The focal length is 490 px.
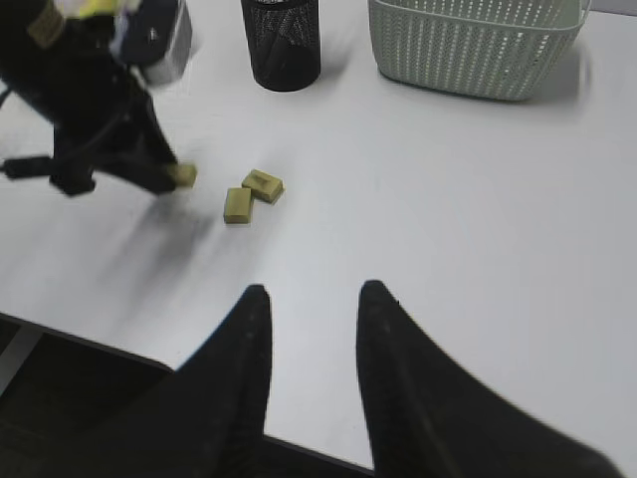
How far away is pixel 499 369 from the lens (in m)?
0.319

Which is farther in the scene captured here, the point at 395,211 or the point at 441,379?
the point at 395,211

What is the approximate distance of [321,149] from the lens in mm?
449

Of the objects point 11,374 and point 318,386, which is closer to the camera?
point 318,386

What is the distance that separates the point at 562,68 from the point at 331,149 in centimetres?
26.1

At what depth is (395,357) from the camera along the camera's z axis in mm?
85

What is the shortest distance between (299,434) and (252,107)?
0.317 m

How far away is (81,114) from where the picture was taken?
0.279 m

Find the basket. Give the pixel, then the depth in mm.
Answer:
(468, 51), 439 mm

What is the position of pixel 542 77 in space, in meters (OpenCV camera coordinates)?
(0.201, -0.130, 0.445)

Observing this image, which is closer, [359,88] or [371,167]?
[371,167]

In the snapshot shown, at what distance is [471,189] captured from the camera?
1.351 ft

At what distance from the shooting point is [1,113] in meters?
0.504

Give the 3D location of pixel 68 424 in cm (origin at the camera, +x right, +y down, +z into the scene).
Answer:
(-53.5, 43.1, 104.3)

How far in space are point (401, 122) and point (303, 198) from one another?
0.130m

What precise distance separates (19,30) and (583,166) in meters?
0.416

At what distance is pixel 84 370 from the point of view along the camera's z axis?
3.653 feet

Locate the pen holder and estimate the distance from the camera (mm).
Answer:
(284, 45), 470 mm

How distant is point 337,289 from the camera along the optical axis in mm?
359
